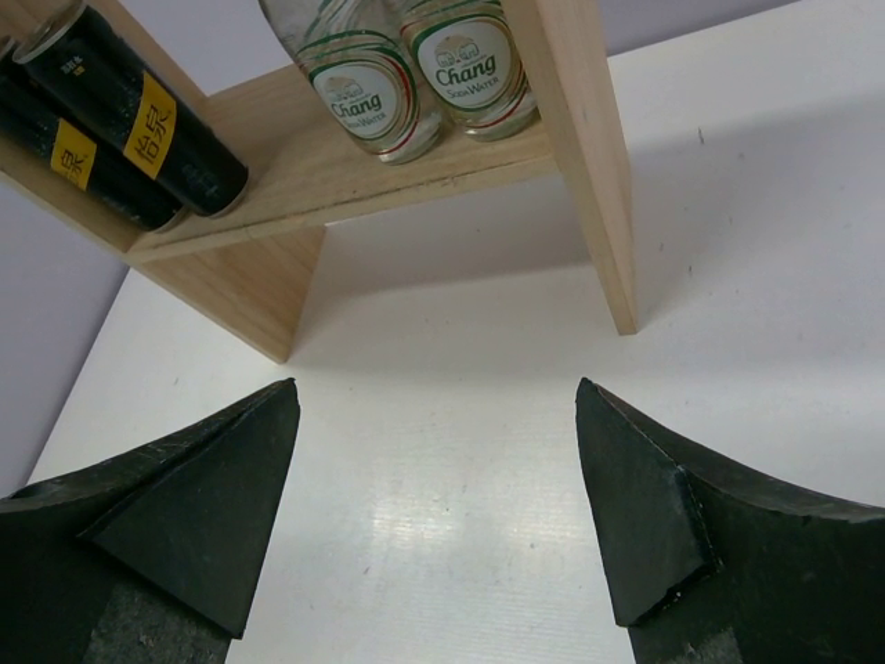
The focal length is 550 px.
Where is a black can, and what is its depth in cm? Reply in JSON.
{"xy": [75, 56], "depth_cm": 31.0}
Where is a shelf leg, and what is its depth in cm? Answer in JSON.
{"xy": [557, 33], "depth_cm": 26.2}
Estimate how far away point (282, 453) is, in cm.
13.9
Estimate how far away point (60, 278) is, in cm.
79.8
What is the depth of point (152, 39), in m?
0.49
